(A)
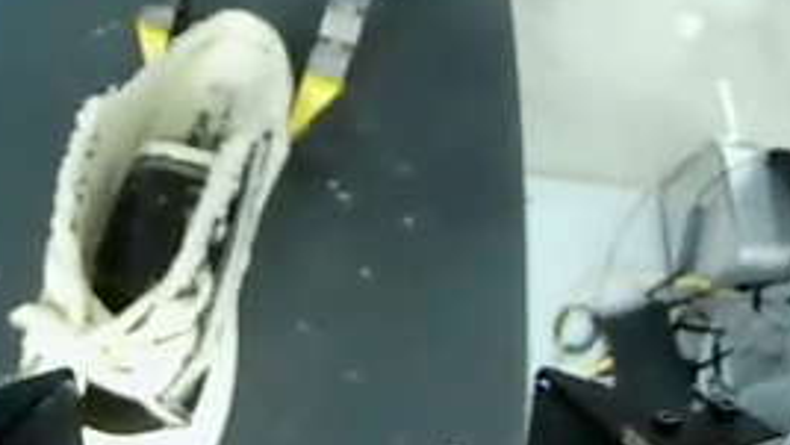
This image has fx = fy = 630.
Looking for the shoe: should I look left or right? left
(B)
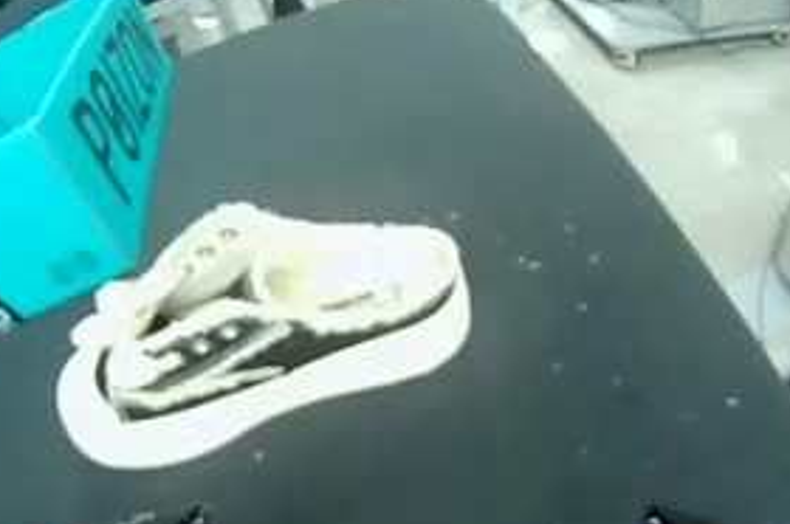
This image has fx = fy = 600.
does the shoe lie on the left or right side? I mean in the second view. left
